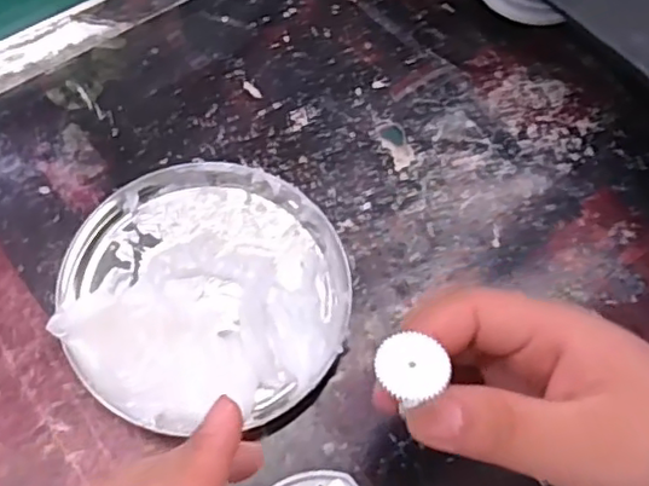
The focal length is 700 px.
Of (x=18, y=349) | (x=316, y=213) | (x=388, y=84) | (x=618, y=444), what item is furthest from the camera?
(x=388, y=84)

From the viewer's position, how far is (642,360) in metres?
0.227

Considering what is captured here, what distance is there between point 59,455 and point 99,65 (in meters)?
0.212

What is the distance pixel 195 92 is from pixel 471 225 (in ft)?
0.542

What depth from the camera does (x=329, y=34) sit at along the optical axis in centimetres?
41.0

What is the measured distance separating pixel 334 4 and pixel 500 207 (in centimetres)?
16.6

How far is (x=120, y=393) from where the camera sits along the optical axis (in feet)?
0.936

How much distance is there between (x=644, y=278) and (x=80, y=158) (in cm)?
28.5

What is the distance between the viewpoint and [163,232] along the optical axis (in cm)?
33.8

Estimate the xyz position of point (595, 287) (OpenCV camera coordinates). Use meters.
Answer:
(0.127, 0.019, 0.347)

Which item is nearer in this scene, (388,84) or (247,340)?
(247,340)

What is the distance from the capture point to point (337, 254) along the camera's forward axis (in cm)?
33.7

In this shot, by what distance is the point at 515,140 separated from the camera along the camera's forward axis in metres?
0.385

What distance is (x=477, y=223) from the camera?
14.03 inches

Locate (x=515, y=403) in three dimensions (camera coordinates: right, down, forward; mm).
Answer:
(54, 45, 212)

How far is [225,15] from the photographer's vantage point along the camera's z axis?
1.350 ft

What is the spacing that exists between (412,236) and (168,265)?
12.0 centimetres

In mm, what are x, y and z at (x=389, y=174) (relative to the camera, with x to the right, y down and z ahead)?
(33, -37, 367)

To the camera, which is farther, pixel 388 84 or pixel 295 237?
pixel 388 84

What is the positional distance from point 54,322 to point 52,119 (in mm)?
127

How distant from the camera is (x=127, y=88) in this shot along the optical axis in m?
0.378

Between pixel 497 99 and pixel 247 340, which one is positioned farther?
pixel 497 99

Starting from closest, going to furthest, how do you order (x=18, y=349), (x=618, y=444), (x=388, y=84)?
(x=618, y=444) → (x=18, y=349) → (x=388, y=84)
